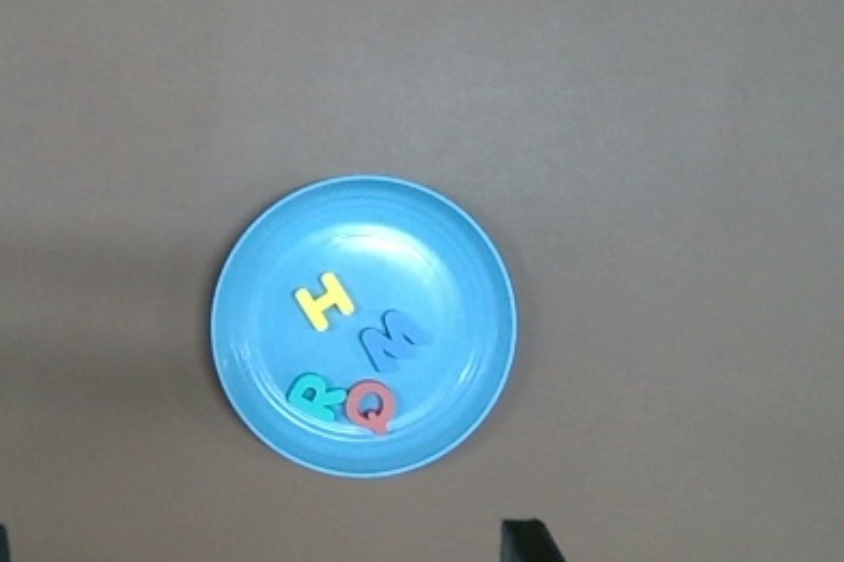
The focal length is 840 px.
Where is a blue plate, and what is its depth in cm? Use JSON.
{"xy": [362, 302], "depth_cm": 55.2}
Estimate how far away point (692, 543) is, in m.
0.57
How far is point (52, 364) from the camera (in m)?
0.56
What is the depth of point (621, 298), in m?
0.56
